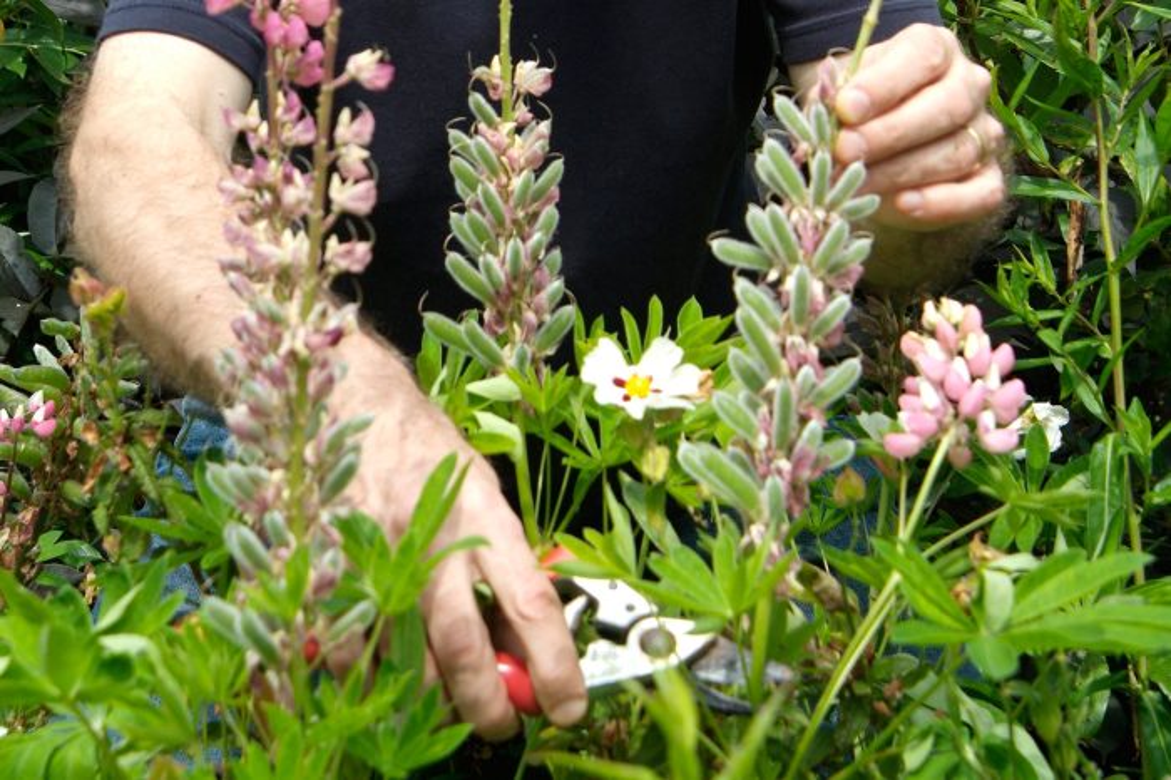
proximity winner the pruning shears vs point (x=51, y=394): the pruning shears
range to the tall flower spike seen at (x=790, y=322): 93.3 cm
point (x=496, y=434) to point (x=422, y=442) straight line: 4.9 cm
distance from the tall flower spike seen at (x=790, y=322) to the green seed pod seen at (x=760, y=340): 1.5 cm
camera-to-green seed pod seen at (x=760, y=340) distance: 93.0 cm
